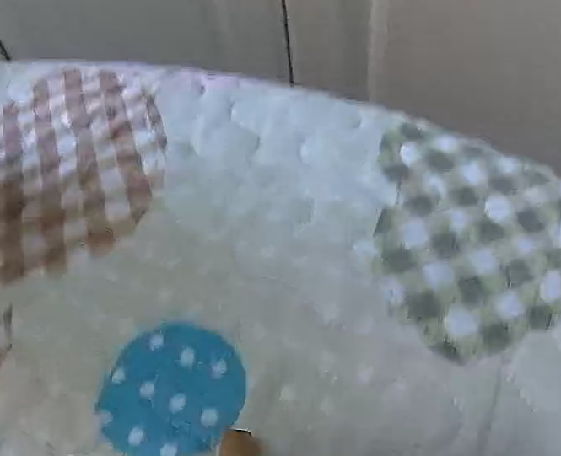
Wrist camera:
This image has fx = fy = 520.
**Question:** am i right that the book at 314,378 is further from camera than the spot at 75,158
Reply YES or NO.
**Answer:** This photo doesn't show any book.

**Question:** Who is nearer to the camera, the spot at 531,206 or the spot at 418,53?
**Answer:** The spot at 531,206 is closer.

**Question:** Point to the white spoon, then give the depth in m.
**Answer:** I can't see the white spoon here.

